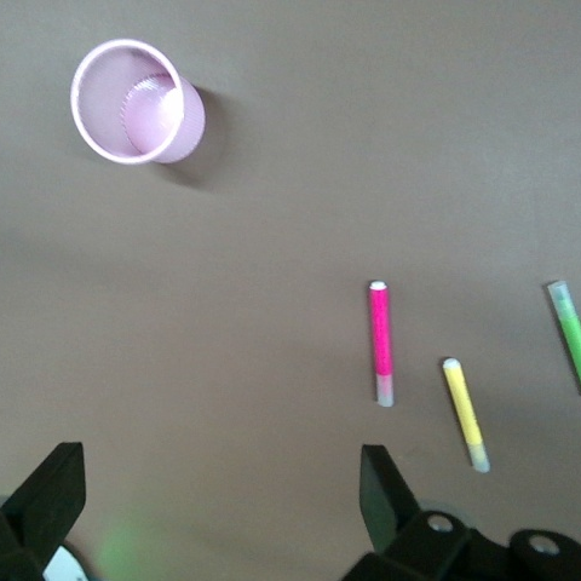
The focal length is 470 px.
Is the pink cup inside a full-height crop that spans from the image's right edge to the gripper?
no
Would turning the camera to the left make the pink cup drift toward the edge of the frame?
no
